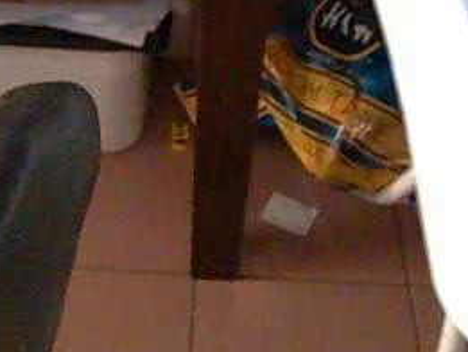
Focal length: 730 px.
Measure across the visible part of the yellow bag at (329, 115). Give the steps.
True size ≈ 24.7 cm
Endpoints: (306, 6), (345, 187)
Size in pixels = sqrt((345 - 306)^2 + (187 - 6)^2) = 185 px
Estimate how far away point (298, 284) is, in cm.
88.4
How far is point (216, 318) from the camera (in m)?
0.847
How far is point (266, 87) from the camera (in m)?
0.913
